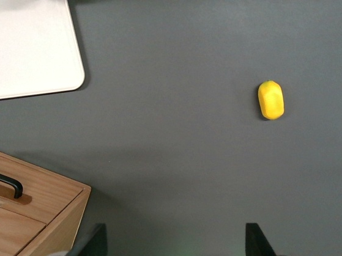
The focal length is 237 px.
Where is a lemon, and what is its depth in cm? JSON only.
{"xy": [270, 100], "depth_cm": 47.6}
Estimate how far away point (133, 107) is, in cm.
53.2
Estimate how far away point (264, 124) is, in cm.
53.8
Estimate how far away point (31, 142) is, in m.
0.561
